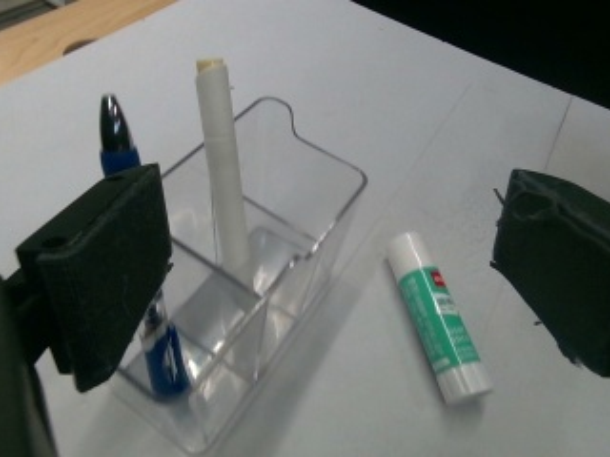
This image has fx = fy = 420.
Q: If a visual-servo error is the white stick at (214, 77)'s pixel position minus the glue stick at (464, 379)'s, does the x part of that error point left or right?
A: Left
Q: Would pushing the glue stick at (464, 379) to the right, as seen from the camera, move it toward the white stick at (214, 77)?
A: No
